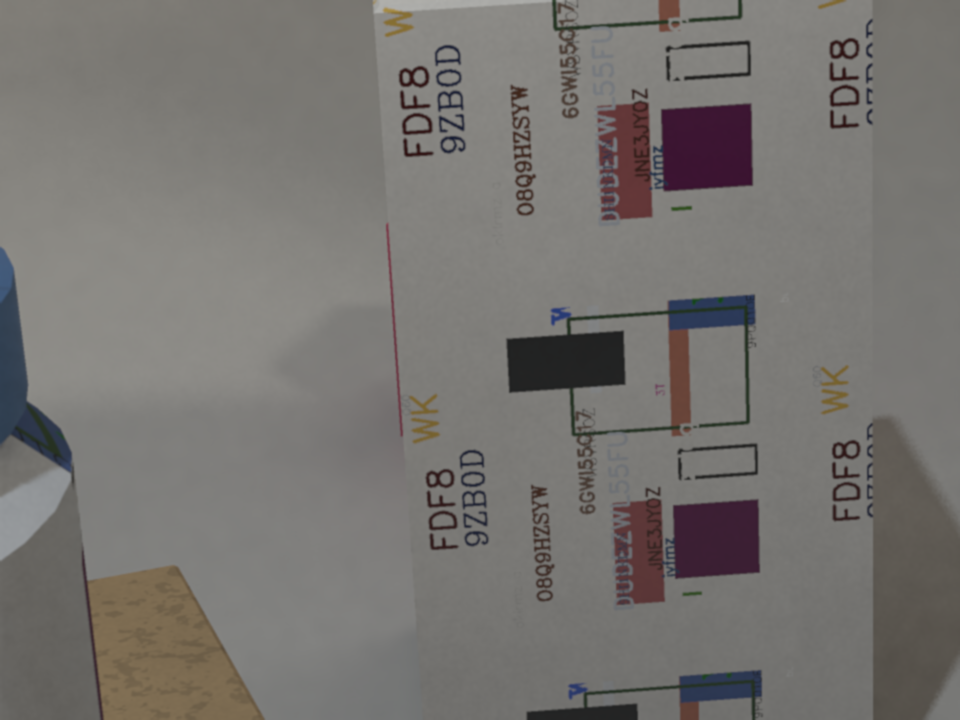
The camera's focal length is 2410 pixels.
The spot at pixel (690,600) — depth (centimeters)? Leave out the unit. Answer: 33.1
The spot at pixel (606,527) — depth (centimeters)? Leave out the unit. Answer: 32.7
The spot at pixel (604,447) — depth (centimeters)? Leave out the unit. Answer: 32.3
